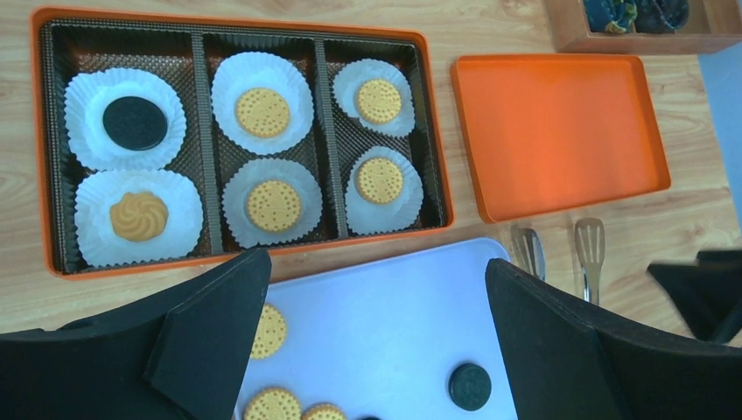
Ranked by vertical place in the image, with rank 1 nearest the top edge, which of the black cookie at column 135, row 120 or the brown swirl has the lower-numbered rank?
the black cookie
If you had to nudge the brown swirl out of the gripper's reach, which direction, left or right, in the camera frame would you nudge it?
left
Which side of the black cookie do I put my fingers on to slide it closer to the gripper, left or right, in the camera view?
left
